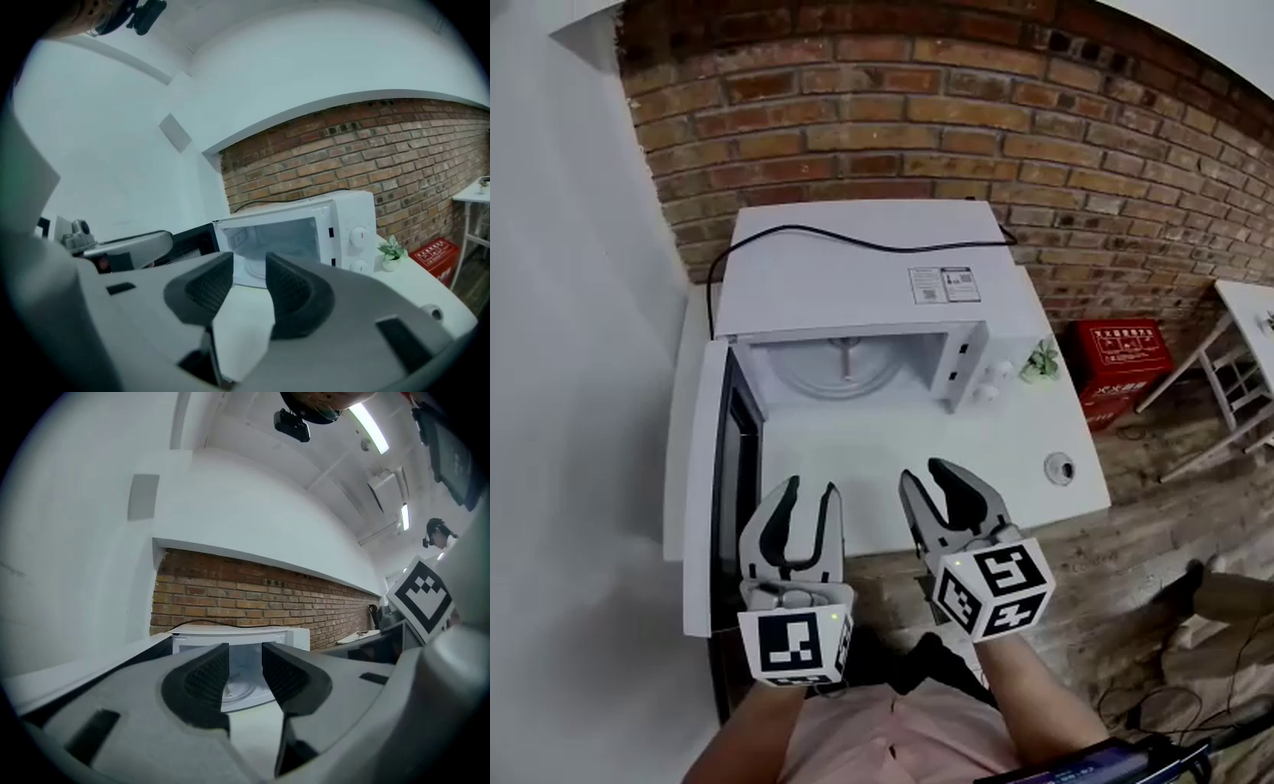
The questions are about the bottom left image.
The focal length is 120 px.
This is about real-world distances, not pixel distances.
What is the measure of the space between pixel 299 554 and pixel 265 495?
0.614 metres

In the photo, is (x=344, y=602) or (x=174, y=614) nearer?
(x=174, y=614)

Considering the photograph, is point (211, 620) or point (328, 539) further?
point (328, 539)

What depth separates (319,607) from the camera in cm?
101.2

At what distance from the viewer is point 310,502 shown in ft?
4.236

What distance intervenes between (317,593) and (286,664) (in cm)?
120.7

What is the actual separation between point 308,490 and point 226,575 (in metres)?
2.182

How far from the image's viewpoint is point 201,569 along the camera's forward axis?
676 mm

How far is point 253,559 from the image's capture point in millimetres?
731

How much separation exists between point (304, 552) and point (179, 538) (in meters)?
0.884

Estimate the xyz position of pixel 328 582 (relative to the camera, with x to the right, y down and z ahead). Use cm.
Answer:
(98.1, -4.9, 118.9)

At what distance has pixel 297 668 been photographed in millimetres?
62

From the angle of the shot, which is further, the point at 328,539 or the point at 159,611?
the point at 328,539

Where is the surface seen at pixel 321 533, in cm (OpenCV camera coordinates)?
(87.7, -62.1, 111.5)

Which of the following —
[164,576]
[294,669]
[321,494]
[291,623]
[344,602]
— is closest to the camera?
[294,669]

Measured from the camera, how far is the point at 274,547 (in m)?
0.735

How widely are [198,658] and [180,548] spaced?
670 mm

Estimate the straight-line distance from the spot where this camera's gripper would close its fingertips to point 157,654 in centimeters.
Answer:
15.6

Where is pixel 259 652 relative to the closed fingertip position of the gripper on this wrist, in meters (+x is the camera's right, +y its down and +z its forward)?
(0.049, 0.208, 0.312)

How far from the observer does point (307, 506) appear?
1.170 m

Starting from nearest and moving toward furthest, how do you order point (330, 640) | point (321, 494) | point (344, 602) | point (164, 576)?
point (164, 576) < point (330, 640) < point (344, 602) < point (321, 494)

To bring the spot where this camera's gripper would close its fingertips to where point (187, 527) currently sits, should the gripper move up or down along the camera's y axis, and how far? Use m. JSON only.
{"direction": "up", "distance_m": 0.372}

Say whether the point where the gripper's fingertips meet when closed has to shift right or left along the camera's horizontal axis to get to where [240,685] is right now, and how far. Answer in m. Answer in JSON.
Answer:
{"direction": "left", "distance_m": 0.028}

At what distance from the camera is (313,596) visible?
39.92 inches

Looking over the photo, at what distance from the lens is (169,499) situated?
0.509 metres

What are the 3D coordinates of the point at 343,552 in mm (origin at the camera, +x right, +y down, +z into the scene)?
(1392, -492, 1303)

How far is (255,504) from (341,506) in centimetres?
232.2
